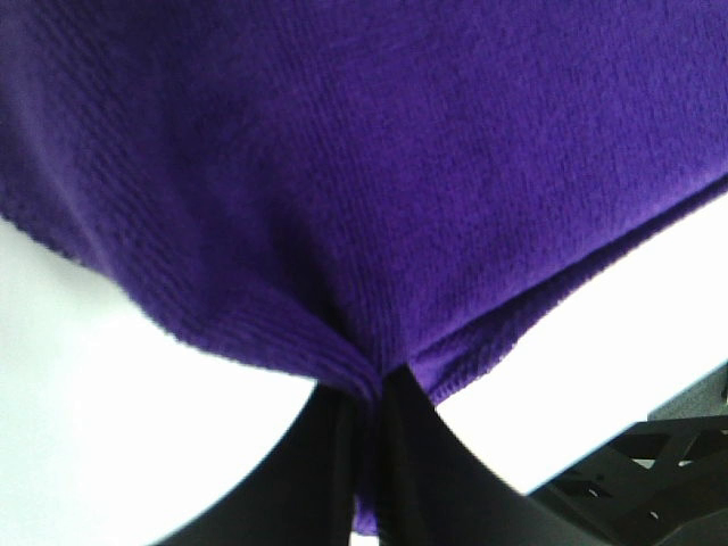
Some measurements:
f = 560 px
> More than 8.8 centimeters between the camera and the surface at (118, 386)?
Yes
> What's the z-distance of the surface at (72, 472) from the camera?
12.1 centimeters
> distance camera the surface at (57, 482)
12.1 centimeters
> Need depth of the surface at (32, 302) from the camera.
10.0 centimeters
